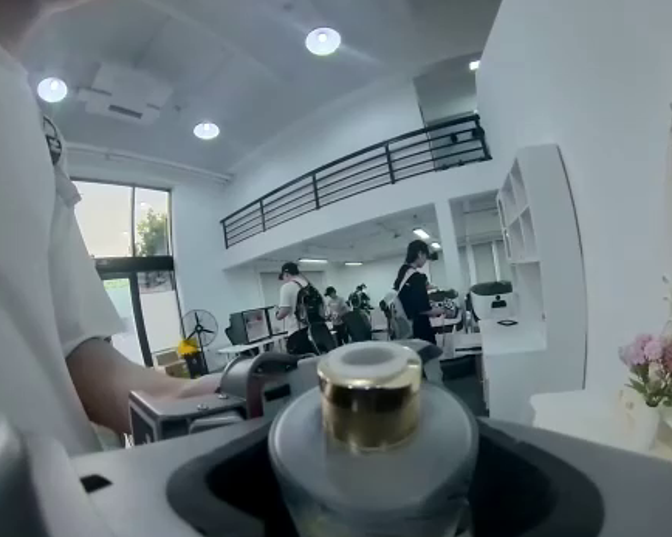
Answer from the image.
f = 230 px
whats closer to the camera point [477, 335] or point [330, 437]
point [330, 437]

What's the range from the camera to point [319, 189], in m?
4.50 m

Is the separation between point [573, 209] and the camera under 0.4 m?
nope

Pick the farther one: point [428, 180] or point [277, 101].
point [277, 101]

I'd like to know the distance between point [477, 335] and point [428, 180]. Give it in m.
2.49 m

